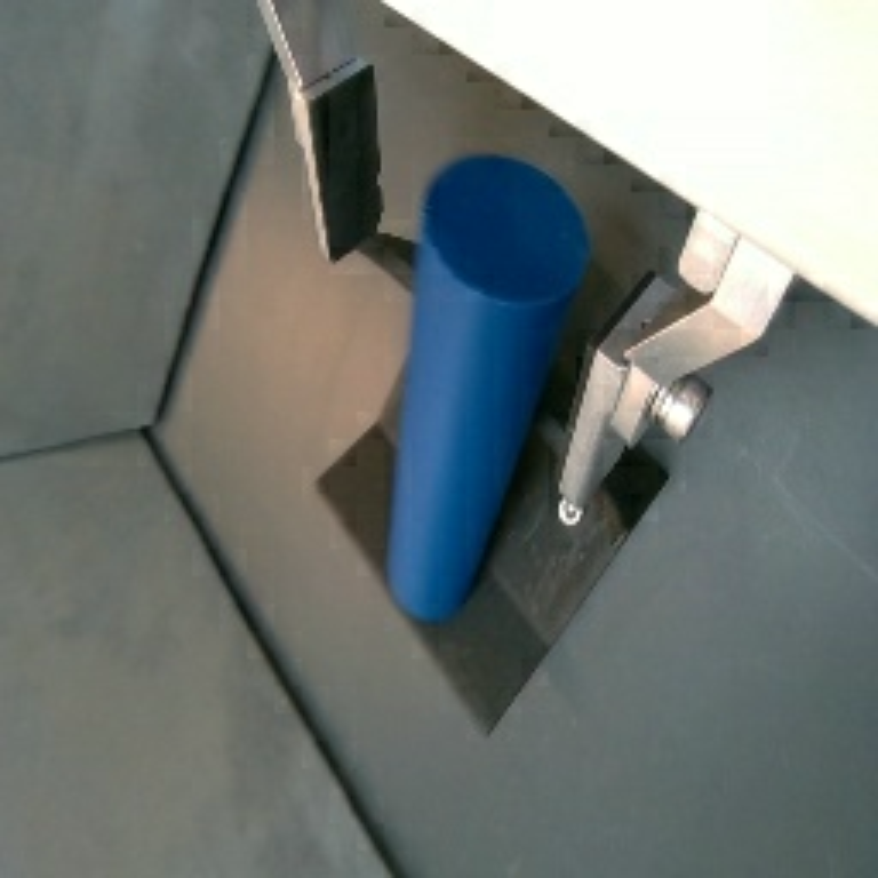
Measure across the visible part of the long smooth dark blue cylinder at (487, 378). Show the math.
Real size ≈ 14.4 cm
Edges: (458, 610), (514, 164)
Apparent size = √((514 - 458)² + (610 - 164)²) = 450 px
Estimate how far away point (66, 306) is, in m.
0.351
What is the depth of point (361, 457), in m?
0.272
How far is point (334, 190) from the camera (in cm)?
15.4
